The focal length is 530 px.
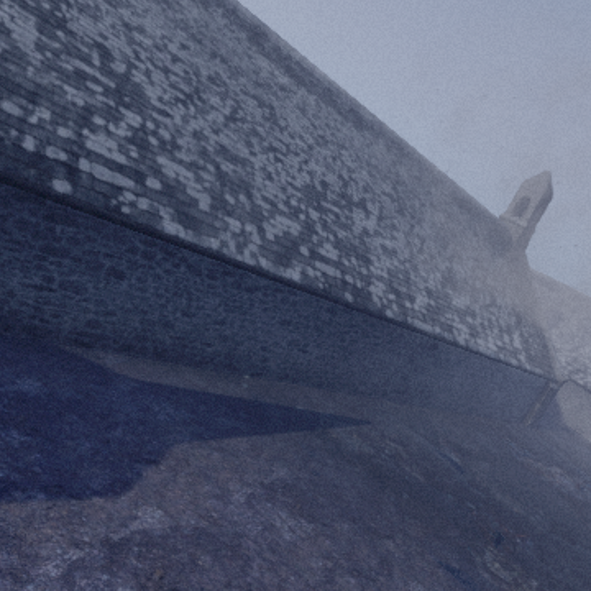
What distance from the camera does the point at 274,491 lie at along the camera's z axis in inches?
388

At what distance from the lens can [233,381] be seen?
45.0 ft

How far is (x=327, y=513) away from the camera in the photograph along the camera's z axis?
9.99 meters

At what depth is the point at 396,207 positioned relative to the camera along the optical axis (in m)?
19.6

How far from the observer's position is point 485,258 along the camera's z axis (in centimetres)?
2466

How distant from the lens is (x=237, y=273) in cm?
1284

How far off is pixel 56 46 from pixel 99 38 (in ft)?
4.03

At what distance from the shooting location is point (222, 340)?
532 inches

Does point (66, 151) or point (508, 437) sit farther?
point (508, 437)

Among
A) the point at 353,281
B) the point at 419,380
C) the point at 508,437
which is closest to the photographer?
the point at 353,281

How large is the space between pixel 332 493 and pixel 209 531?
3371mm

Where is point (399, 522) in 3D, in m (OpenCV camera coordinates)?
(2.24, 4.74, 10.88)

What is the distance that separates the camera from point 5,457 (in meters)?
7.74

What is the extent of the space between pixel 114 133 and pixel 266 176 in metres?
4.37

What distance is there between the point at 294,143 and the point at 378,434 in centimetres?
906

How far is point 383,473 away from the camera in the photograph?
41.9 feet

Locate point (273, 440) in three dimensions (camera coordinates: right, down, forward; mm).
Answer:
(-388, 3145, 11707)

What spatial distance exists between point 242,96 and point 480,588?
1350 cm

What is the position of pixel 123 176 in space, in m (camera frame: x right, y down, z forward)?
(-3.29, -2.38, 11.02)

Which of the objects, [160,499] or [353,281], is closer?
[160,499]

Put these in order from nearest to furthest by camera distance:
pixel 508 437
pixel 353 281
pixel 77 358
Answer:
pixel 77 358
pixel 353 281
pixel 508 437

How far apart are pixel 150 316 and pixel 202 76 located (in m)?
6.56

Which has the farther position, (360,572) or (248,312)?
(248,312)
